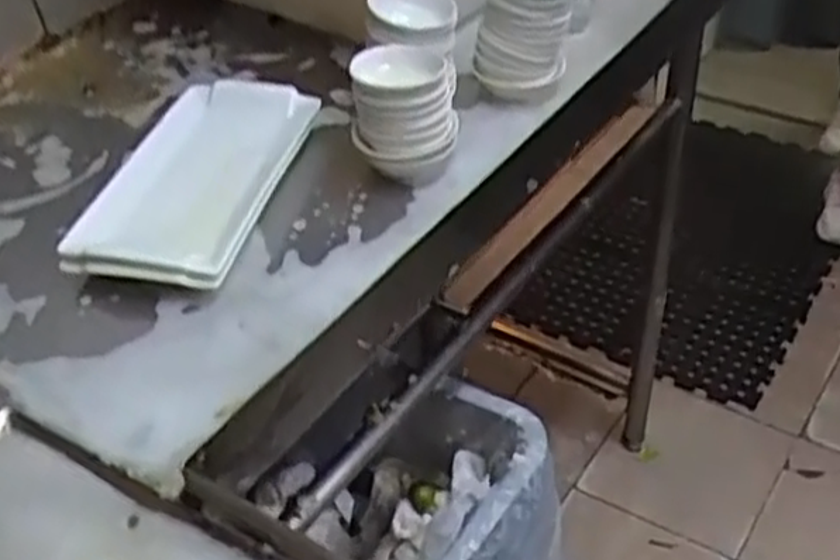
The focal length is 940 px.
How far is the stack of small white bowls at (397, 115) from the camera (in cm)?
78.1
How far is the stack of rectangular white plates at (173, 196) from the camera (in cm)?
76.4
